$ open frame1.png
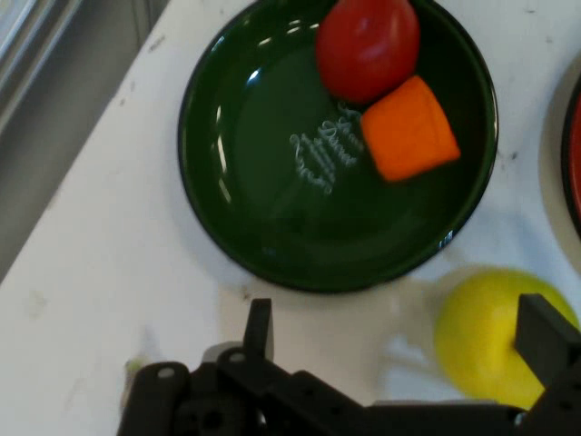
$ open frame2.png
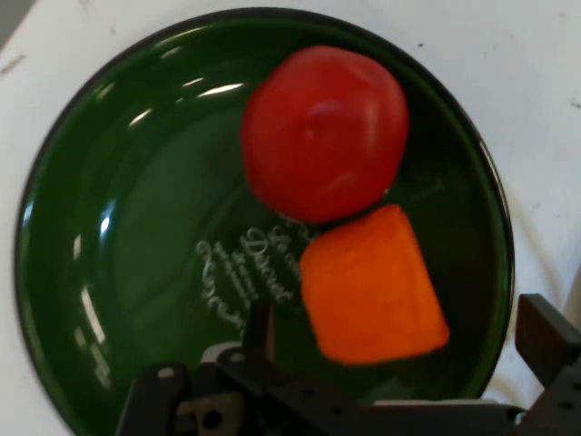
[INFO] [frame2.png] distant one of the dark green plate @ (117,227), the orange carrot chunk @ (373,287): dark green plate
